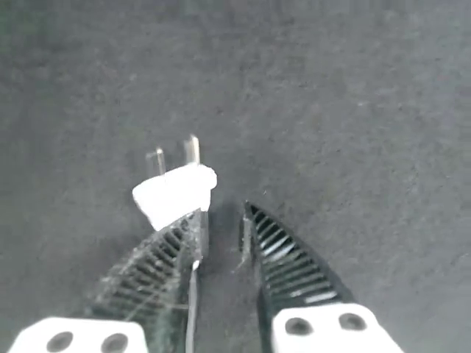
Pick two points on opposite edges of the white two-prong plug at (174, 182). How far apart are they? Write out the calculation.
Actual size ≈ 3.0 cm
Edges: (134, 199), (210, 168)
Size in the image = √((210 − 134)² + (199 − 168)²) = 82 px
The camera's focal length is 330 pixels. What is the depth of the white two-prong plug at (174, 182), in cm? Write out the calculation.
Distance from the camera = focal length × actual size / size in the image = 330 × 3.0 / 82 = 12.1 cm
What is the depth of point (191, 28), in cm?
10.2
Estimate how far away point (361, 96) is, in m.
0.120
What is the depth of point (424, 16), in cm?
11.2
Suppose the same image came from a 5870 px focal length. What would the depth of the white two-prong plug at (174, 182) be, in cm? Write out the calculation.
Distance from the camera = focal length × actual size / size in the image = 5870 × 3.0 / 82 = 214.8 cm
